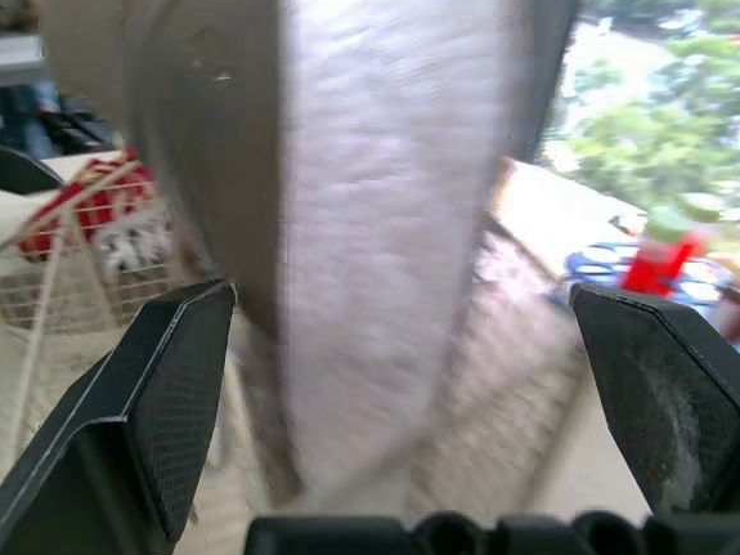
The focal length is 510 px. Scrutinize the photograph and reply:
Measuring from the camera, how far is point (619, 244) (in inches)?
20.92

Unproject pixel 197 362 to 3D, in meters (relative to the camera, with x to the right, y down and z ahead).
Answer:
(-0.028, 0.014, 0.081)

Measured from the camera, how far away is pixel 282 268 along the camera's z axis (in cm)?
8.6

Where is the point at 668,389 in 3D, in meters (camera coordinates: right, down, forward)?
(0.044, 0.016, 0.073)

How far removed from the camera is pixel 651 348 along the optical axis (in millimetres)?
77

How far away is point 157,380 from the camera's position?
0.218 feet

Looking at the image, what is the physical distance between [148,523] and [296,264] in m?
0.044

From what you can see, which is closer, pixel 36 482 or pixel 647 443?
pixel 36 482

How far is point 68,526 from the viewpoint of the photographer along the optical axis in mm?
56

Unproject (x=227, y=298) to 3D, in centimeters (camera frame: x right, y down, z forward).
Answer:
(-2.6, 0.4, 9.2)

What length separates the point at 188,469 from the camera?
7.5 centimetres

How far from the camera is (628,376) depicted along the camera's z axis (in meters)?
0.083

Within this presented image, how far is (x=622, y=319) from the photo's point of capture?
8.7cm

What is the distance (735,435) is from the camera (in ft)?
0.198

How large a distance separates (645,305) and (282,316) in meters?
0.061

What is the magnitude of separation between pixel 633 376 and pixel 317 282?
55 mm
